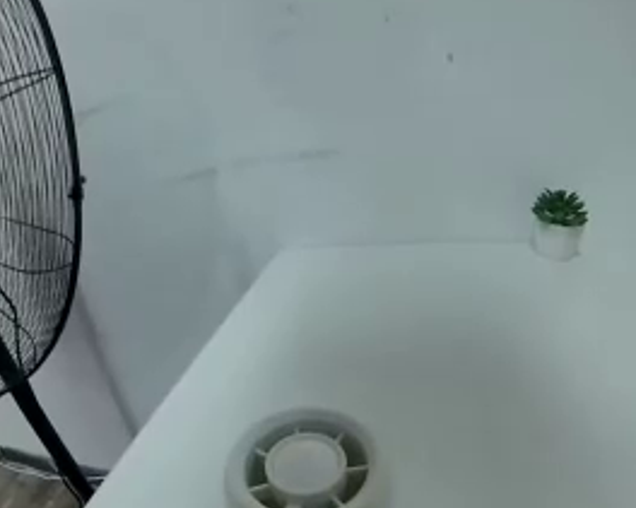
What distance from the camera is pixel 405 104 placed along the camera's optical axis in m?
0.502

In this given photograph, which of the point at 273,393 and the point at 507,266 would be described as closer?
the point at 273,393

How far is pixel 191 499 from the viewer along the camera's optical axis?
0.152 meters

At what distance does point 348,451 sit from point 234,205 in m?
0.482

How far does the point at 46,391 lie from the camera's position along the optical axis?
79.0 cm

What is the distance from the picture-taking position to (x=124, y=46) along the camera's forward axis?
0.520 metres

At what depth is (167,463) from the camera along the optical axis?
177 millimetres

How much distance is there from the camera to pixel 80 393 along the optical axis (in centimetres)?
76.5

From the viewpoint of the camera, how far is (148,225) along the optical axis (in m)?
0.603

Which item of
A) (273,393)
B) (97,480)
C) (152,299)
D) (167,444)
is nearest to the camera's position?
(167,444)

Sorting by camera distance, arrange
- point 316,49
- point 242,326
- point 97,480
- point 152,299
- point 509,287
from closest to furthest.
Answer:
point 242,326, point 509,287, point 316,49, point 152,299, point 97,480

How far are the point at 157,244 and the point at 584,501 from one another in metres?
0.645

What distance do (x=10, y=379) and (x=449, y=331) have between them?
658mm

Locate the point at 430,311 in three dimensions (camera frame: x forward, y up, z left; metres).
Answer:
(0.339, -0.051, -0.106)

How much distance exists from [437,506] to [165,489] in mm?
144

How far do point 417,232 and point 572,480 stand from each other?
0.419 metres

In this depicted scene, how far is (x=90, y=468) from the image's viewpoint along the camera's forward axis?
871mm

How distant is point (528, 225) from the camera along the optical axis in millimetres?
514

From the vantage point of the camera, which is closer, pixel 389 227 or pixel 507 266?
pixel 507 266

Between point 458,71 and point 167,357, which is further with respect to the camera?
point 167,357

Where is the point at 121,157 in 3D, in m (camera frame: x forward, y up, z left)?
(0.573, 0.176, 0.320)

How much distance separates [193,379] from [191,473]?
0.323ft

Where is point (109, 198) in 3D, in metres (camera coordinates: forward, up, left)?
(0.598, 0.114, 0.361)
